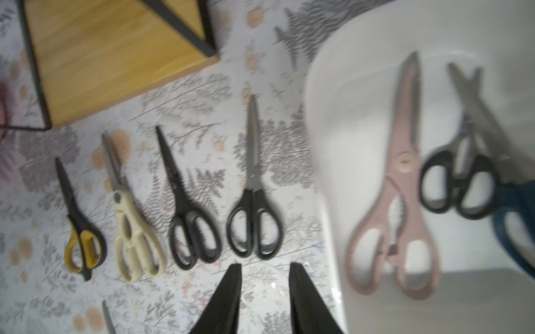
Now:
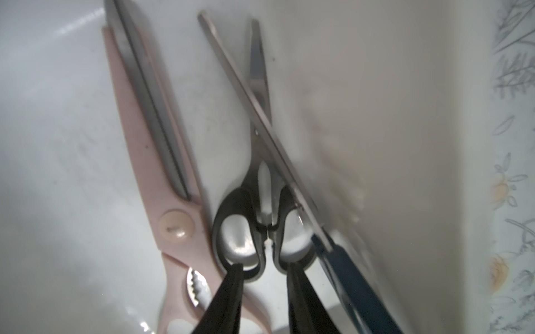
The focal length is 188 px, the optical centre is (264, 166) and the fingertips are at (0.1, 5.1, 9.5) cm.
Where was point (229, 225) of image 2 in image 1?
[432, 172]
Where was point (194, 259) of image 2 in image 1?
[406, 187]
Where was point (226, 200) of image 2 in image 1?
[436, 156]
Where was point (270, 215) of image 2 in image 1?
[461, 174]
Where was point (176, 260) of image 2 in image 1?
[394, 184]
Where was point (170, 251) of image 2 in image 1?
[394, 176]
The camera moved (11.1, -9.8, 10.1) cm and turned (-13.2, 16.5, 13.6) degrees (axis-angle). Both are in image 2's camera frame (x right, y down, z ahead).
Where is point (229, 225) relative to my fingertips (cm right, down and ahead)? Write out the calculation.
Same point in image 1: (432, 172)
Lens distortion: small
Corrected for the turn = (432, 172) rotated by (13.2, -16.5, -13.6) degrees = (350, 103)
Shift in y = 103 - 225 = -122 px
Pixels from centre = 103 - 166 = -63 px
Depth = (focal length × move down - pixels from centre × move ahead) / shift = (188 × (-9.8) - (-63) × 10.1) / (-122) = (-1842.4 - (-636.3)) / (-122) = -1206.1 / (-122) = 9.9 cm
Right of the camera ≈ -1.9 cm
Down from the camera ≈ 2.9 cm
Offset = (right, down, depth) - fingertips = (-1.9, 2.9, 9.9) - (0.1, 5.1, 9.5) = (-2.0, -2.2, 0.4) cm
Between the fingers? no
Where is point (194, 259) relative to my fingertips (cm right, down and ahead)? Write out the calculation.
Same point in image 1: (406, 187)
Lens distortion: small
Corrected for the turn = (406, 187) rotated by (13.2, -16.5, -13.6) degrees = (333, 120)
Shift in x = 333 - 194 = 139 px
Pixels from centre = 333 - 264 = 69 px
Depth = (focal length × move right - pixels from centre × move ahead) / shift = (188 × 11.1 - 69 × 10.1) / 139 = (2086.8 - 696.9) / 139 = 1389.9 / 139 = 10.0 cm
Right of the camera ≈ -3.7 cm
Down from the camera ≈ 4.6 cm
Offset = (right, down, depth) - fingertips = (-3.7, 4.6, 10.0) - (0.1, 5.1, 9.5) = (-3.8, -0.5, 0.5) cm
Between the fingers? maybe
